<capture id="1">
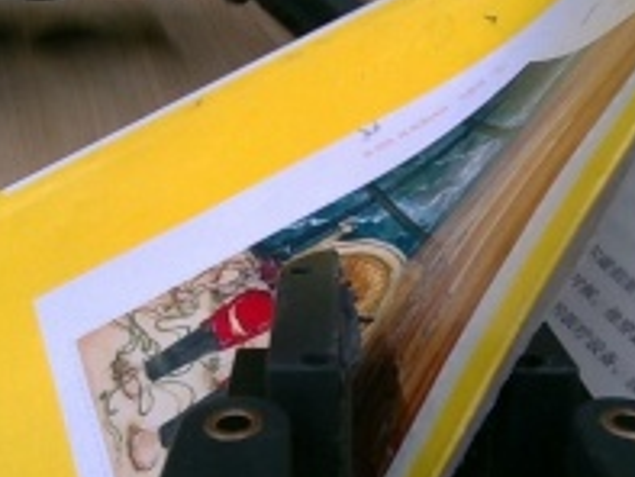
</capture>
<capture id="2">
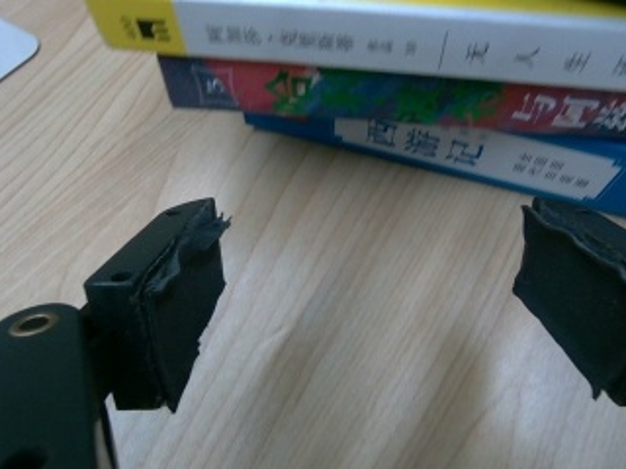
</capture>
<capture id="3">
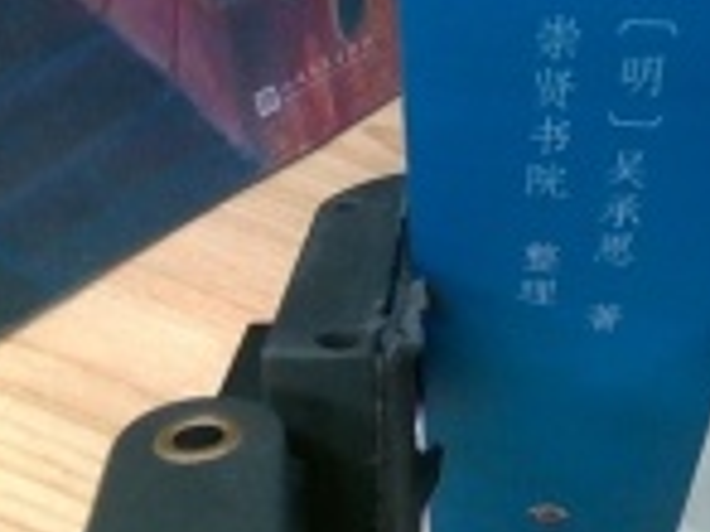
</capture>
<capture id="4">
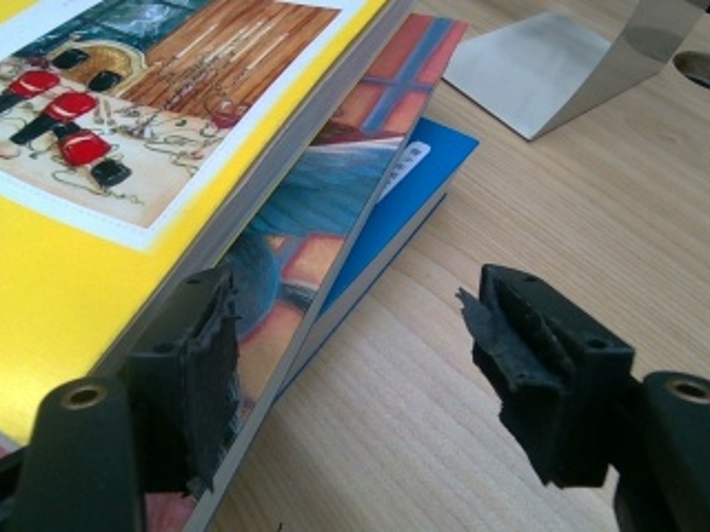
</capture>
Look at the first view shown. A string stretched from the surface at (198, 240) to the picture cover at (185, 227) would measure 0.6 cm.
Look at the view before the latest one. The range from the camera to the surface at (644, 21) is 6.4 cm.
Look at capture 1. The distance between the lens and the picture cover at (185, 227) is 14.3 cm.
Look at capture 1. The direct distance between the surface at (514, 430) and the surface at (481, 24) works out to 11.7 cm.
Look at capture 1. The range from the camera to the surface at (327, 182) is 14.1 cm.
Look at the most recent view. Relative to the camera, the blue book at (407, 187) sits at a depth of 17.0 cm.
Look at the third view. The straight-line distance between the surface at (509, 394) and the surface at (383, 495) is 2.0 cm.
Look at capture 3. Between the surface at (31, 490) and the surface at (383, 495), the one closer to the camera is the surface at (383, 495).
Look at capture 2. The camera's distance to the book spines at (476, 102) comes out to 10.1 cm.
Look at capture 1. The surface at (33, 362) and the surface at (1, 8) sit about 29.5 cm from each other.
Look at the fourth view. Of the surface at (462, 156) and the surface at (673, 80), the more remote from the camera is the surface at (673, 80).
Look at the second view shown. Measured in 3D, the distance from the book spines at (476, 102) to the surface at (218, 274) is 7.5 cm.
